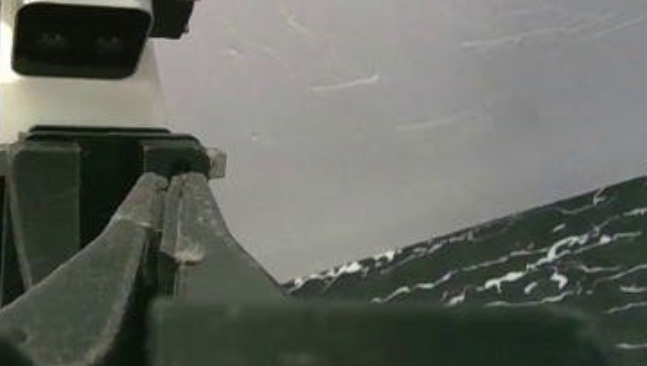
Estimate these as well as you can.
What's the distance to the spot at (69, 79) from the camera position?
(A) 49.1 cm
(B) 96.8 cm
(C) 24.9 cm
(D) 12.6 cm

C

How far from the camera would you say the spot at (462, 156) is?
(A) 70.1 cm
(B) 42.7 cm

A

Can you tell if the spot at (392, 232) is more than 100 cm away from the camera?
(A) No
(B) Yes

A

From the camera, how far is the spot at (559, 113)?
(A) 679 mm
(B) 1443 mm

A

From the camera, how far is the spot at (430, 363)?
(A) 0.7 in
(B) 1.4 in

B

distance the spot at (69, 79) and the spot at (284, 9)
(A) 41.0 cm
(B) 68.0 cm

A

